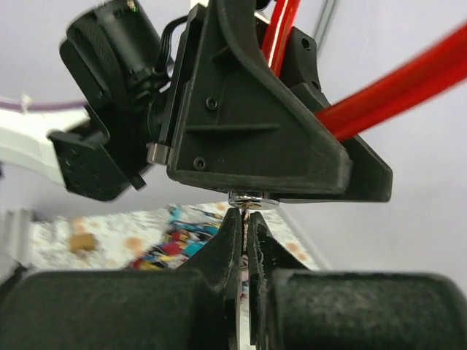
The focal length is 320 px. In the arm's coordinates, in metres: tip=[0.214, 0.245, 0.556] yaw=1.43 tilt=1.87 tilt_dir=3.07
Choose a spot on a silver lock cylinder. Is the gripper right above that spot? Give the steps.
Silver lock cylinder: pixel (251, 199)
Where the gripper would land: (246, 217)
Offset right in the image ~ -0.001 m
Offset up in the image ~ -0.007 m, ignoring height (the point only appears above the landing spot because of the viewpoint)
Image right, in the arm's axes = (cos(yaw), sin(yaw)) = (cos(1.43), sin(1.43)) = (0.140, 0.990)
Image up, in the arm's axes = (-sin(yaw), cos(yaw)) = (-0.990, 0.140)
Move = offset right * image right + offset up * image up = -0.001 * (0.140, 0.990) + (-0.007) * (-0.990, 0.140) = (0.007, -0.002) m
Goal = tip + move = (0.214, 0.245) + (0.007, -0.002) = (0.221, 0.243) m
Length of the move = sqrt(0.007**2 + (-0.002)**2) = 0.007 m
Lined up (within 0.02 m)? 0.007 < 0.02, so yes
